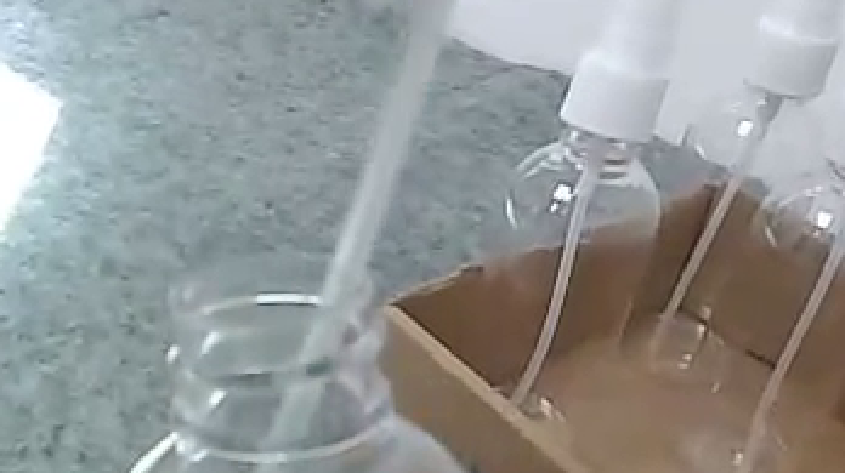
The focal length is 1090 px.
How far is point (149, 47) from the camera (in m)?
0.555
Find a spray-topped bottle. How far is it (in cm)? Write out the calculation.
Location: (583, 185)
Endpoints: (517, 167), (659, 216)
Size in the image = sqrt((659 - 517)^2 + (216 - 167)^2) = 150 px
True size: about 4.1 cm
Distance = focal length * true size / size in the image = 1090 * 4.1 / 150 = 29.8 cm
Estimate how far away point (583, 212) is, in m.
0.293
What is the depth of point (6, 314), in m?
0.382
